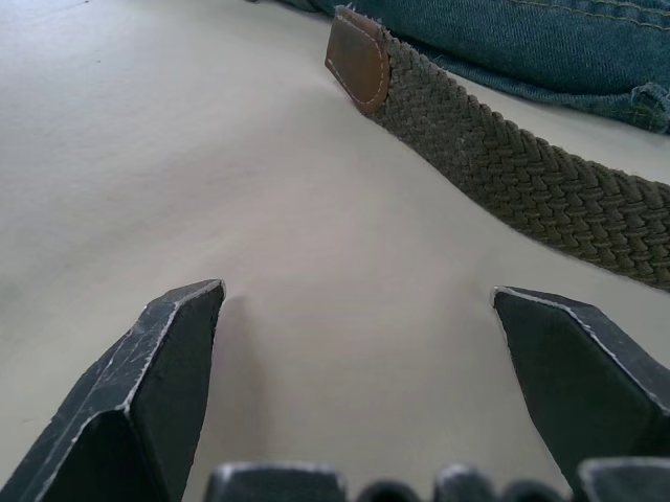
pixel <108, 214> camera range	12.5 centimeters
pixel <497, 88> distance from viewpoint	18.7 centimeters
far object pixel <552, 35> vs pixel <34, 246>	pixel <552, 35>
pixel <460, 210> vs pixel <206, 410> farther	pixel <460, 210>
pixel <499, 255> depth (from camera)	12.5 centimeters
